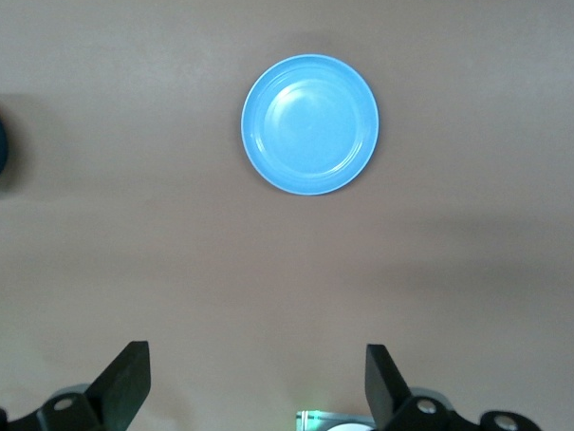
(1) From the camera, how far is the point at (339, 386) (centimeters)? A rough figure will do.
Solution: The range from the camera to the point at (339, 386) is 65 centimeters.
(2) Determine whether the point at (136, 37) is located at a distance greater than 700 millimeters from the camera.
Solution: No
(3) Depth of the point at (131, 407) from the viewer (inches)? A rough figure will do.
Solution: The camera is separated from the point at (131, 407) by 5 inches.
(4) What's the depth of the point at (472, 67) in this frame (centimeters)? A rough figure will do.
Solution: In camera coordinates, the point at (472, 67) has a depth of 51 centimeters.
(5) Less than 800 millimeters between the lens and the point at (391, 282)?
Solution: Yes
